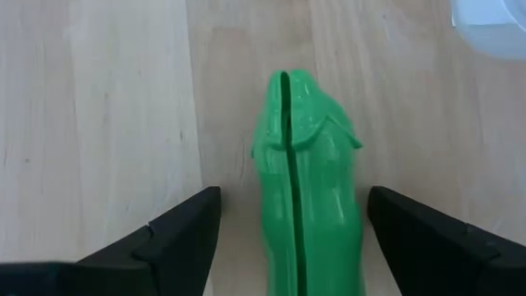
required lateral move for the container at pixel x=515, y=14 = right
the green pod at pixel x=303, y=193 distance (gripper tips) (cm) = 2.9
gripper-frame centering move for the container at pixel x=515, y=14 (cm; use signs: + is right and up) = [7.5, 6.4]
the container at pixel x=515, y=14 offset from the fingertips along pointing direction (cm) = 1.7
